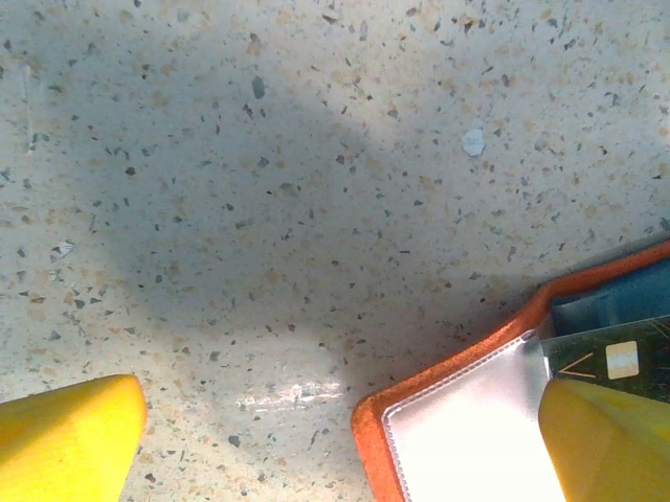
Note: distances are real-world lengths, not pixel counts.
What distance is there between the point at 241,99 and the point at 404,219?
0.188ft

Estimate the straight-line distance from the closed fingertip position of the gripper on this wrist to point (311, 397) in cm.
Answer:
3.8

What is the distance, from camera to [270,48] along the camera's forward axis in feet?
0.36

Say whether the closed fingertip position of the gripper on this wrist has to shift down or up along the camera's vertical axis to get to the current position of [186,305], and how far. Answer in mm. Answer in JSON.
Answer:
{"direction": "up", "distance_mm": 18}

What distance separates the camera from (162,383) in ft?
0.40

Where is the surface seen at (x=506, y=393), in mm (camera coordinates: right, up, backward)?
(55, -46, -131)

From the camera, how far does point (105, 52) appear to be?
4.11 inches

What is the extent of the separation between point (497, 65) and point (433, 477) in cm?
13.1

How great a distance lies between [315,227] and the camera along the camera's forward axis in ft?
0.39

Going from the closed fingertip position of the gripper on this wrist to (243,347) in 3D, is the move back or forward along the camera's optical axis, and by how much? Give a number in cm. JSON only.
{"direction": "forward", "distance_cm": 2.9}

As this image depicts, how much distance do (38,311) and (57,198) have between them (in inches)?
1.28

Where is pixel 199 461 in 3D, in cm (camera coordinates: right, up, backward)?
(-4.2, -6.6, -12.6)

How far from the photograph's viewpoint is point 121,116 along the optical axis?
0.11 metres

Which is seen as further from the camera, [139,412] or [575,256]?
[575,256]

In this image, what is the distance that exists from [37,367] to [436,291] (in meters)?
0.12

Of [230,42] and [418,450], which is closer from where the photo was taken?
[230,42]

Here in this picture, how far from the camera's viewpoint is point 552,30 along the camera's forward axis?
0.12m

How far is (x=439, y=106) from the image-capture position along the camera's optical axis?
0.12m

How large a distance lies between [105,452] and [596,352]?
0.417ft

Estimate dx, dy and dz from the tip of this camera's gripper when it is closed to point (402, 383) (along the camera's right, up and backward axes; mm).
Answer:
(20, -8, -36)

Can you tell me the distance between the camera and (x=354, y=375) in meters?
0.13

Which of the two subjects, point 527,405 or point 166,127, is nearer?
point 166,127

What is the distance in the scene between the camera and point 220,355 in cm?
12.2

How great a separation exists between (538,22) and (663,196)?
70 mm

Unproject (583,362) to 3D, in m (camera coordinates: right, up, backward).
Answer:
(0.072, -0.033, -0.118)
